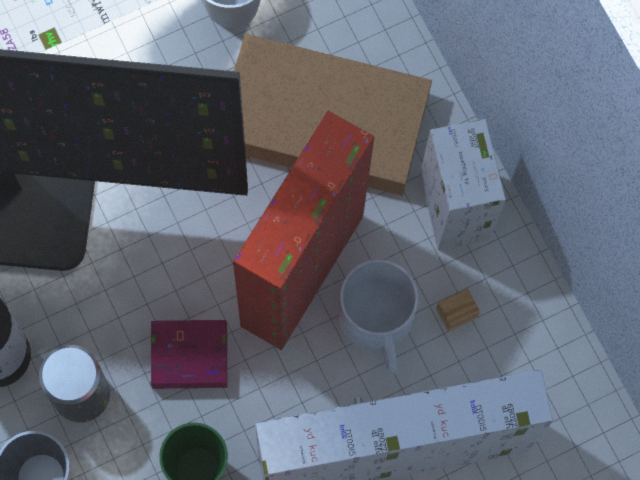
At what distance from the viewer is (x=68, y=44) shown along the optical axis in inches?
85.40

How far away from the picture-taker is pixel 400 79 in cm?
211.3

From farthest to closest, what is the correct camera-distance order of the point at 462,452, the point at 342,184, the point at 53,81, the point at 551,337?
the point at 551,337 → the point at 462,452 → the point at 342,184 → the point at 53,81

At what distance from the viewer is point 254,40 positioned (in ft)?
6.967

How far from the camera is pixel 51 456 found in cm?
202.7

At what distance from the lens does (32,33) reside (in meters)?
3.137

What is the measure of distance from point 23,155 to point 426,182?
47.1cm

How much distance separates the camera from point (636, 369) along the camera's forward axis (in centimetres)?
198.6

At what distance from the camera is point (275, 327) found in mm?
1971

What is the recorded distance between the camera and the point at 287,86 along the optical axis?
210.8 cm

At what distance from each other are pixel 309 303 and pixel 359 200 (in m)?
0.153

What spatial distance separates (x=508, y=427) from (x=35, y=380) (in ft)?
1.853

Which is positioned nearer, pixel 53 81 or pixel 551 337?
pixel 53 81

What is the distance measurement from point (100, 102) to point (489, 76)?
19.23 inches

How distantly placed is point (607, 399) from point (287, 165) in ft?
1.524

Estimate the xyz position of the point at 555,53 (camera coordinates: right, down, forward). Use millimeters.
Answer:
(231, -183, 1756)

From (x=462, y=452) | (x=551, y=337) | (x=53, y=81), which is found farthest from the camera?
(x=551, y=337)

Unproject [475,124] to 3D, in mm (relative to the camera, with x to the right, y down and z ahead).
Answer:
(172, -128, 1977)

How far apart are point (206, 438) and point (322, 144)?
38.0cm

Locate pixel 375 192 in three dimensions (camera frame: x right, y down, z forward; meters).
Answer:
(0.066, -0.056, 2.125)

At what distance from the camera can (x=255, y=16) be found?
2183 mm

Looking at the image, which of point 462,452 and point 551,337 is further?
point 551,337
